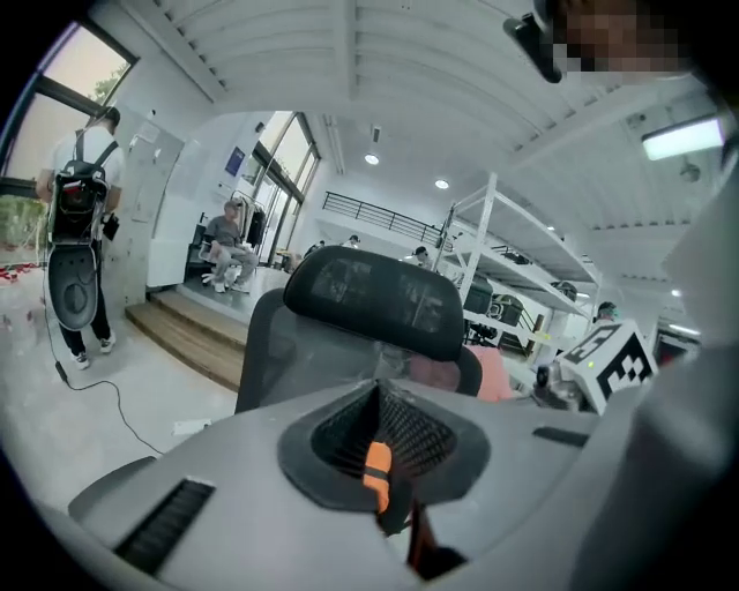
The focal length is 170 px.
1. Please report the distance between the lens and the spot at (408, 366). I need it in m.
about 0.348 m
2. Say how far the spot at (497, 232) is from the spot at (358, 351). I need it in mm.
about 1906 mm
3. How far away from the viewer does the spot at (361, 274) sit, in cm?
about 34.6 cm
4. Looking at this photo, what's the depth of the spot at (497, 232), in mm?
about 1530 mm
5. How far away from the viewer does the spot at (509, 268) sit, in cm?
about 105.8 cm
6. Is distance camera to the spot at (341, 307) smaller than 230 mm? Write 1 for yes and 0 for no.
0
